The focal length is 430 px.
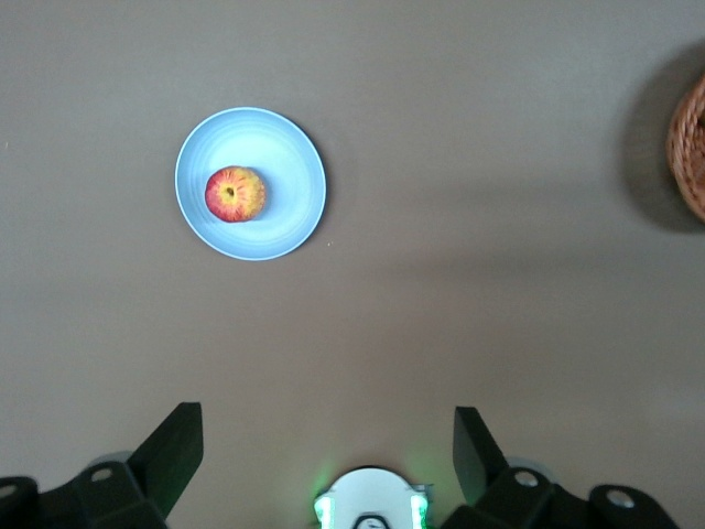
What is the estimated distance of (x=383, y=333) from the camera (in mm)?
640

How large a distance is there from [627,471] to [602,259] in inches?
14.72

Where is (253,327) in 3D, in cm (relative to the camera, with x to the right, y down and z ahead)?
(-15.3, 8.8, 64.2)

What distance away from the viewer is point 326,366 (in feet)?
2.156

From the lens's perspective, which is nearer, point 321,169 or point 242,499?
point 321,169

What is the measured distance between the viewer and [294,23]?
20.74 inches

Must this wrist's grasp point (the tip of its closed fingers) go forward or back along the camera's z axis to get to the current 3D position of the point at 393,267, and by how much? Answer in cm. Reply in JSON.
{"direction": "forward", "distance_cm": 44.7}

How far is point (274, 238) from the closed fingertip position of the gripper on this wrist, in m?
0.452

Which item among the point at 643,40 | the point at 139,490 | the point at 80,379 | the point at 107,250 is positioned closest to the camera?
the point at 139,490

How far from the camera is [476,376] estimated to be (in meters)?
0.657

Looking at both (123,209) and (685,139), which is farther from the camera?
(123,209)

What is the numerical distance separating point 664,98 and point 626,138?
6.3 cm

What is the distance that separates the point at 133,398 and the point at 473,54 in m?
0.710

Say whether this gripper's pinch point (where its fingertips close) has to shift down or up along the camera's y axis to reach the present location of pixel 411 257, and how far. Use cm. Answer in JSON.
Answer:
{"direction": "up", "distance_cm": 7.9}

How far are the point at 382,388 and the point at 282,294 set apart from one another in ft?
0.703

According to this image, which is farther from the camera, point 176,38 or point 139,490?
point 176,38

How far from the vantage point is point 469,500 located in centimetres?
12.3

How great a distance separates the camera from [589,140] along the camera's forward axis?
0.557 meters

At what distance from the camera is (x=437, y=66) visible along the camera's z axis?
0.537m

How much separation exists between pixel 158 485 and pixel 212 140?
1.695 feet

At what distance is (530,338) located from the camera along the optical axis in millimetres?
637

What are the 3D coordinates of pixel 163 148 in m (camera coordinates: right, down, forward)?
(-0.259, -0.163, 0.572)

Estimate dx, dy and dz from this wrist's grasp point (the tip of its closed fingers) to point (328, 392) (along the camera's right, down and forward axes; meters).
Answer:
(-0.032, 0.132, 0.506)

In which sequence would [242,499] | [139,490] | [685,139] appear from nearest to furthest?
1. [139,490]
2. [685,139]
3. [242,499]

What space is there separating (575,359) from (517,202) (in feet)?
0.865

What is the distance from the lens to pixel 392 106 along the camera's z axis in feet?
1.810

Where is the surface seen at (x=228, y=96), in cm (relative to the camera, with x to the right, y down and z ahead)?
(-16.6, -22.5, 55.2)
